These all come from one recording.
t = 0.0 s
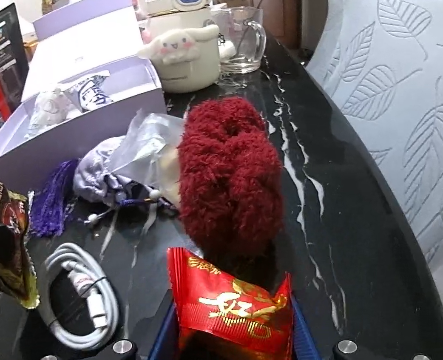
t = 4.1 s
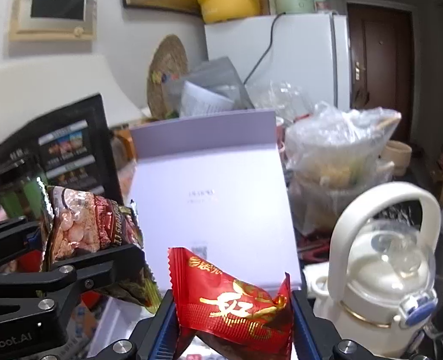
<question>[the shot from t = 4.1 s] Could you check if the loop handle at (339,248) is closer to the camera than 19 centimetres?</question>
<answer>yes</answer>
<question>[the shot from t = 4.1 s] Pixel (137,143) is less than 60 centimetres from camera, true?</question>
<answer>yes</answer>
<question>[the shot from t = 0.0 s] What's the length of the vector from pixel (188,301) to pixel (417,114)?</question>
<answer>That's roughly 33.9 centimetres.</answer>
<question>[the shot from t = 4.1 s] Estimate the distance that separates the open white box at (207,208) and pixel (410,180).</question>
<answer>Just about 54.9 centimetres.</answer>
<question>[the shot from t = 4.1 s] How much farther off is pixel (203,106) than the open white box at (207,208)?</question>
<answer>My estimate is 15.8 centimetres.</answer>
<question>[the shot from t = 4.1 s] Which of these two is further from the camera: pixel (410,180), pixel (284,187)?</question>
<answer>I'd go with pixel (410,180).</answer>
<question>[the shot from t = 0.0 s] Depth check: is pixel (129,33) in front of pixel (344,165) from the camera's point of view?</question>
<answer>no</answer>
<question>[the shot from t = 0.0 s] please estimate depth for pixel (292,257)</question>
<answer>14.2 centimetres, roughly.</answer>
